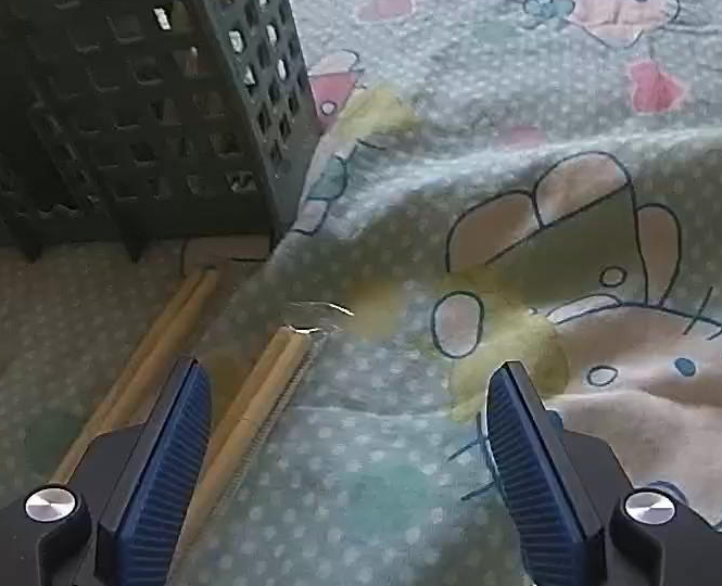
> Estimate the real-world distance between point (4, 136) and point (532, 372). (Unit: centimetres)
17.9 cm
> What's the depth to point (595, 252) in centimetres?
17.9 cm
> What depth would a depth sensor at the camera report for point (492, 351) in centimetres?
17.3 cm
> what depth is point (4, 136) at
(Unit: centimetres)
19.5 cm
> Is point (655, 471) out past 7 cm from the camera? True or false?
true
